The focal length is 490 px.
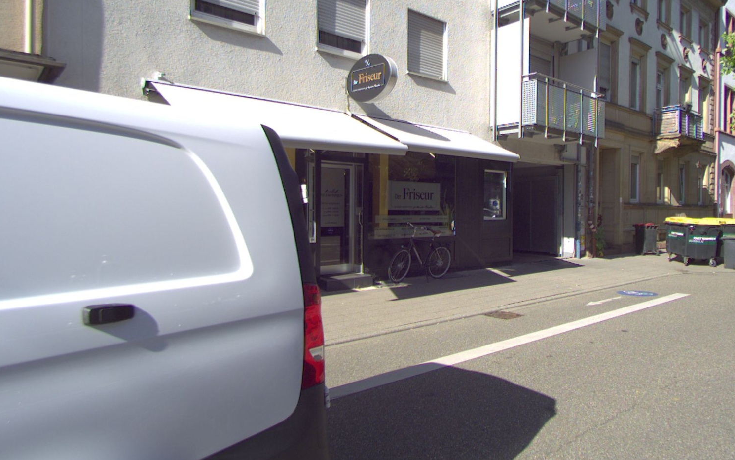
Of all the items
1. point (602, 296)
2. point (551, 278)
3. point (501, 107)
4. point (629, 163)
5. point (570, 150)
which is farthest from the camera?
point (629, 163)

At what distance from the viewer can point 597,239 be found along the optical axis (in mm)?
14872

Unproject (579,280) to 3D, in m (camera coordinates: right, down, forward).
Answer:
(4.72, 1.07, 10.68)

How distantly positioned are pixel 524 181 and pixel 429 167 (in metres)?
5.32

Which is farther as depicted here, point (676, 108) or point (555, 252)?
point (676, 108)

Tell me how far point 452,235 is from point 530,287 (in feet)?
7.25

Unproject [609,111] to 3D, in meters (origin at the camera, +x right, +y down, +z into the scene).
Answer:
(7.96, -3.73, 15.55)

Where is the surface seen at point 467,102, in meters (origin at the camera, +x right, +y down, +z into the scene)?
(2.38, -2.88, 11.33)

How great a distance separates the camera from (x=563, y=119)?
11.5 m

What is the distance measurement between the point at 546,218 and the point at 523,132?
507 cm

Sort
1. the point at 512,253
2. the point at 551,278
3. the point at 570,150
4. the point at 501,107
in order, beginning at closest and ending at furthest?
1. the point at 551,278
2. the point at 501,107
3. the point at 570,150
4. the point at 512,253

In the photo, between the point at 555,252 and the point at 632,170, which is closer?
the point at 555,252

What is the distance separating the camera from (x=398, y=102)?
396 inches

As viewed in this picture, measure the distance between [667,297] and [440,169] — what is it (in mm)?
5115

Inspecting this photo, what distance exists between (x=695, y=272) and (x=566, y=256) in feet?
10.5

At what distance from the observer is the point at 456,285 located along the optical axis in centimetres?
959

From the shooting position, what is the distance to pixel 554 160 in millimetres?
14382

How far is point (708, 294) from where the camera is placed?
29.3ft

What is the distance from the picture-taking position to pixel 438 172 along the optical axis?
36.4ft

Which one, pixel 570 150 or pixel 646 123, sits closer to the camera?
pixel 570 150

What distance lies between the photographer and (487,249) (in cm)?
1203

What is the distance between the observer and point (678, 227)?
14294 mm

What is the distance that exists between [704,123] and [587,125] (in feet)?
31.9
